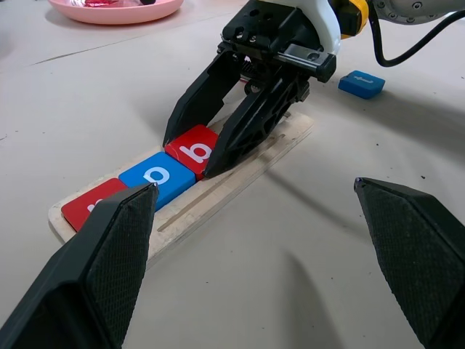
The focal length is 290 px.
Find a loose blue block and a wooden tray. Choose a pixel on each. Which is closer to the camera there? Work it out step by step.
Loose blue block: pixel (361, 82), depth ≈ 25.5 cm
Wooden tray: pixel (240, 175), depth ≈ 17.3 cm
Depths: 17.3 < 25.5
Closer: wooden tray
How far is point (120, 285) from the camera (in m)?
0.071
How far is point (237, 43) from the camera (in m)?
0.170
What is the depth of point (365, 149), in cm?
20.2
